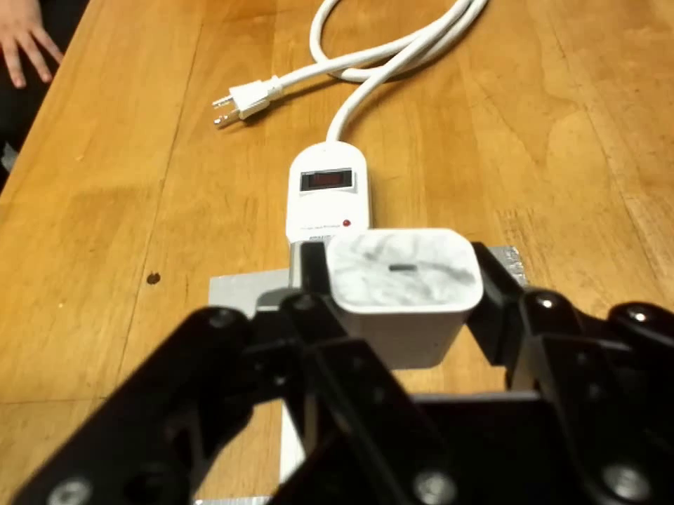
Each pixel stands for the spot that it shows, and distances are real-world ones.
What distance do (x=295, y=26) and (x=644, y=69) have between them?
301 millimetres

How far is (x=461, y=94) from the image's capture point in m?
0.402

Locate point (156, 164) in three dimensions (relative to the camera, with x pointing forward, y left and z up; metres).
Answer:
(0.415, 0.148, 0.072)

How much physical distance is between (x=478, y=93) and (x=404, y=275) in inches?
11.40

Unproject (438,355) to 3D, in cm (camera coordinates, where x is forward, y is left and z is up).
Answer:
(16.6, -3.2, -3.3)

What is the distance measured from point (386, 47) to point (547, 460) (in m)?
0.387

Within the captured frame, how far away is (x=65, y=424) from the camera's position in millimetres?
288

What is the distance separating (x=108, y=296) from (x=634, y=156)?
1.172 ft

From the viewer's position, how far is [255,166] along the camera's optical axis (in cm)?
39.5

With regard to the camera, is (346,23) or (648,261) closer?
(648,261)

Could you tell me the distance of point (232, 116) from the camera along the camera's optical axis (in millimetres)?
428

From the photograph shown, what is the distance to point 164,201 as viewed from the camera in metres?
0.388

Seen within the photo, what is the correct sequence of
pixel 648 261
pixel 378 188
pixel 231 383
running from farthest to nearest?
pixel 378 188
pixel 648 261
pixel 231 383

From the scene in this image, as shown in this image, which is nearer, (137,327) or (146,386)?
(146,386)

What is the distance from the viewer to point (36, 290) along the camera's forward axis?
1.164 ft

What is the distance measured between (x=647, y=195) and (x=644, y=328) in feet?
0.777

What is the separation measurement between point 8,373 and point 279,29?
1.243 ft

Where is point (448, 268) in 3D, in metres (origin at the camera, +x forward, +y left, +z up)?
(0.157, -0.033, -0.005)

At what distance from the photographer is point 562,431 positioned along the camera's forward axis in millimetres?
85

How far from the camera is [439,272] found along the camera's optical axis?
0.156 meters

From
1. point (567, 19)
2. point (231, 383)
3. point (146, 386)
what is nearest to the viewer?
point (146, 386)

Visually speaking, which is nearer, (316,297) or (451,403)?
(451,403)

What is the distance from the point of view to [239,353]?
0.364 feet
